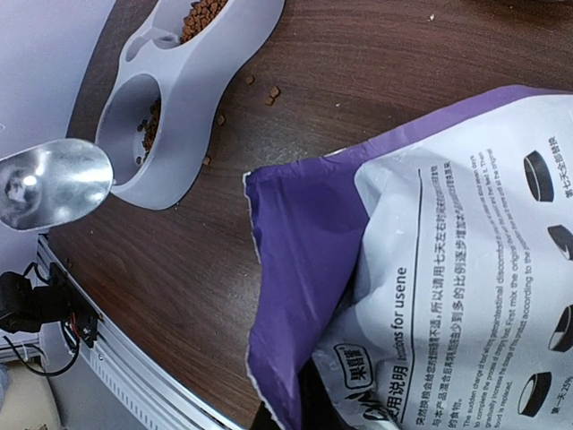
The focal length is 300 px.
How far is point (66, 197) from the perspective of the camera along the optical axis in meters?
0.161

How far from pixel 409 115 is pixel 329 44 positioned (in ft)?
0.315

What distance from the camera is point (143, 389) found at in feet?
1.057

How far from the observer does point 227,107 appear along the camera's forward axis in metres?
0.278

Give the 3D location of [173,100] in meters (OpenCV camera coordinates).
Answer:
(-0.105, -0.100, 0.246)

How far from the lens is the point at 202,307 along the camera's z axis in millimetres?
280

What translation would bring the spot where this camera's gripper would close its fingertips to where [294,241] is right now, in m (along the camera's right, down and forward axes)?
(-0.001, -0.046, 0.004)

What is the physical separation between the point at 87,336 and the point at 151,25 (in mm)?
449

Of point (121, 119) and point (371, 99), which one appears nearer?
point (371, 99)

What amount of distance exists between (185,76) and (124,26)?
0.315 m

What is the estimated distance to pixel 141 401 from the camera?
1.065 feet

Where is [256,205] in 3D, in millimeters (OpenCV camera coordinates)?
(-13, -3, 113)

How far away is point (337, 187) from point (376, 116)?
0.120 metres

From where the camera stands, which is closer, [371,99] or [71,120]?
[371,99]

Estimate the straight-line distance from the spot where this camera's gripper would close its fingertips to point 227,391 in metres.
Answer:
0.221

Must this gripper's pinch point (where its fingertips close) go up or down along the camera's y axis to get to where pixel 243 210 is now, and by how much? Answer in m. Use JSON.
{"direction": "up", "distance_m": 0.057}

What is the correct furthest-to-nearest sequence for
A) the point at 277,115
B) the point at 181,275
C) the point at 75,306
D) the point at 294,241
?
the point at 75,306
the point at 181,275
the point at 277,115
the point at 294,241

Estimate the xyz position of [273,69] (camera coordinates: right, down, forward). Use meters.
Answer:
(-0.016, -0.131, 0.257)

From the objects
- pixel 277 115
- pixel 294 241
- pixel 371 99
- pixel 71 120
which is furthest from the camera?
pixel 71 120

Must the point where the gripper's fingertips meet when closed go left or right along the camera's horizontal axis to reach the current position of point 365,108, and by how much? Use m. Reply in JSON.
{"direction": "right", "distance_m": 0.056}

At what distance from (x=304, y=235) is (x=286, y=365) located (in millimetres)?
43

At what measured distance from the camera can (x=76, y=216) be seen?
168 mm

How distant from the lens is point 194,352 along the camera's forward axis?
0.931 feet

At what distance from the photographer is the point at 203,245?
282 millimetres

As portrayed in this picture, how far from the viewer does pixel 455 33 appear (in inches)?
7.34

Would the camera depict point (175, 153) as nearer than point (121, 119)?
Yes

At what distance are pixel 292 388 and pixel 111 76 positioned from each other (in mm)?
513
